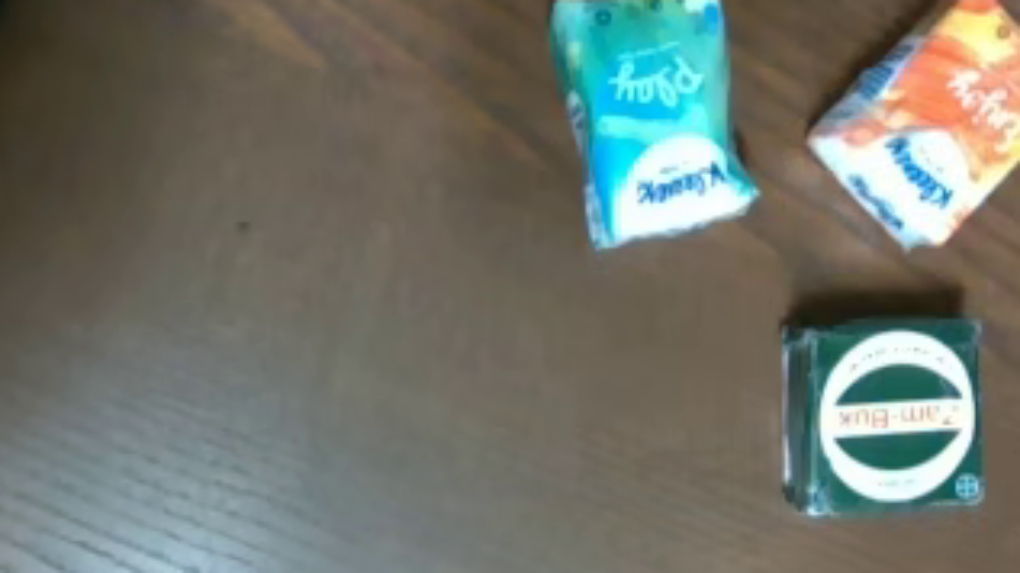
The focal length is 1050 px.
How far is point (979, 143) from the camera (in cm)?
33.3
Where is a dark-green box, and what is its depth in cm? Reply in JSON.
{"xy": [880, 375], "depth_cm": 34.0}
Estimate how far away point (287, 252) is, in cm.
32.9
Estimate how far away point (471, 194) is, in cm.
33.8
